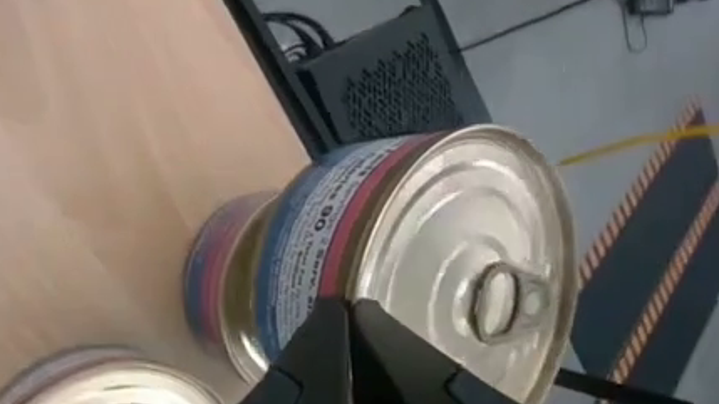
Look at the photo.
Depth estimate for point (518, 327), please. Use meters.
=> Roughly 0.144 meters from the viewpoint.
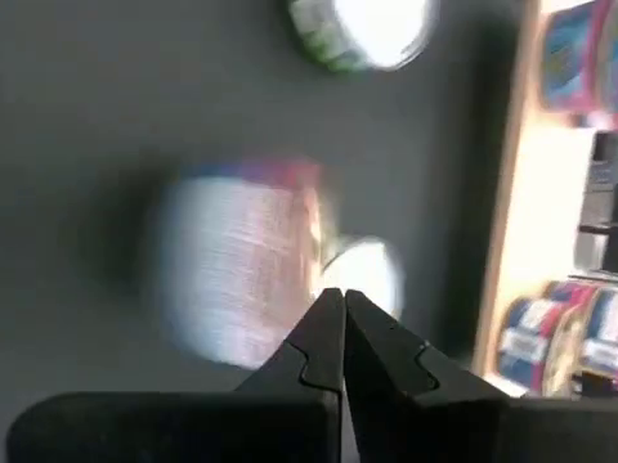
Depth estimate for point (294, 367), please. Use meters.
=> Roughly 0.066 meters from the viewpoint.
